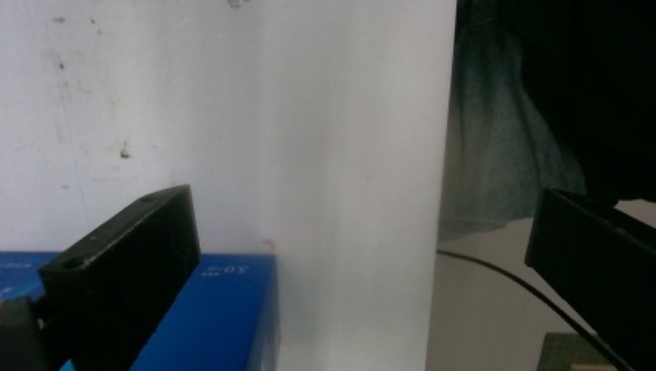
Which object has the greater depth, the spot at pixel column 406, row 98 or the blue box at pixel column 214, row 317?
the spot at pixel column 406, row 98

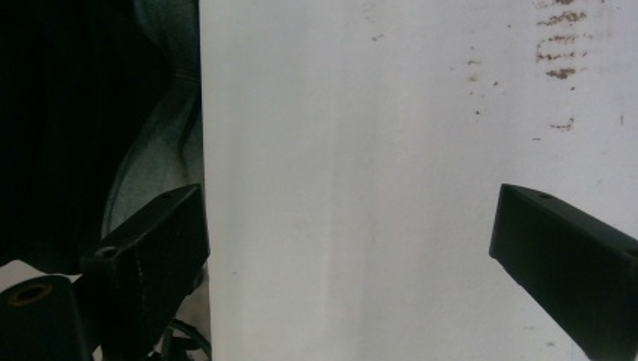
Which object has the greater depth, the spot at pixel column 190, row 53 or the white table cover at pixel column 360, row 151?
the spot at pixel column 190, row 53

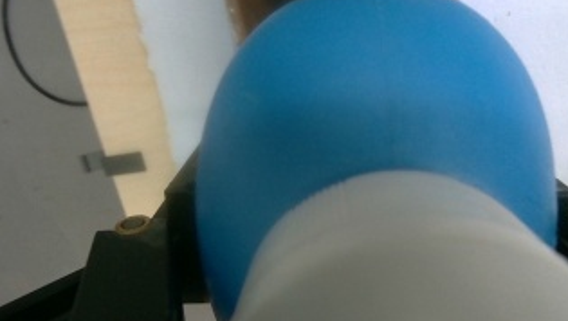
Which object has the greater depth, the spot at pixel column 249, row 202 or the spot at pixel column 563, row 92?
the spot at pixel column 563, row 92

